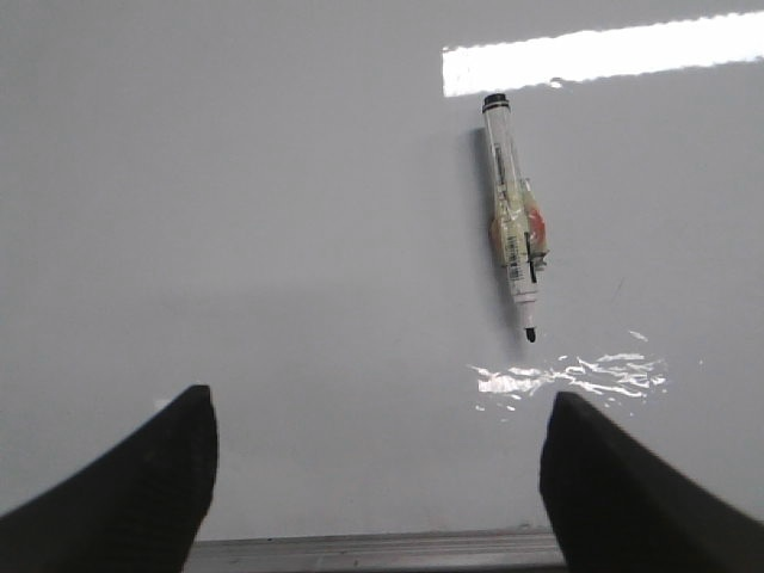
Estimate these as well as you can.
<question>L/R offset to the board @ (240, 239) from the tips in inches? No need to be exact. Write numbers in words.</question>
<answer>Left three inches.</answer>
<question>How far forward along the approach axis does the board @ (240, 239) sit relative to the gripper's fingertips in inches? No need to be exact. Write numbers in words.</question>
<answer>Ten inches.</answer>
